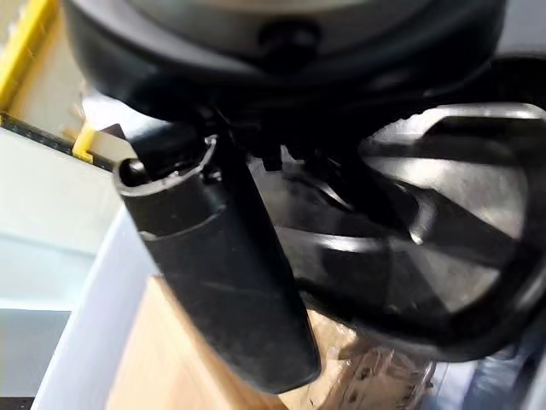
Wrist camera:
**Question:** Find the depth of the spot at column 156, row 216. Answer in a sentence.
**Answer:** The depth is 60 mm.

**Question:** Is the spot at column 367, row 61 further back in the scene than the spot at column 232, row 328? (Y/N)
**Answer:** N

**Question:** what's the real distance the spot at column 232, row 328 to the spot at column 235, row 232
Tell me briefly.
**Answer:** Somewhere around 33 mm.

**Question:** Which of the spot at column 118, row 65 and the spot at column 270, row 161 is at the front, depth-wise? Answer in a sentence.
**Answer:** The spot at column 118, row 65 is closer to the camera.

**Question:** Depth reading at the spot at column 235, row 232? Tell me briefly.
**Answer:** 65 mm from the camera.

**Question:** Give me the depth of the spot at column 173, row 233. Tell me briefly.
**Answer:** Roughly 63 mm from the viewpoint.

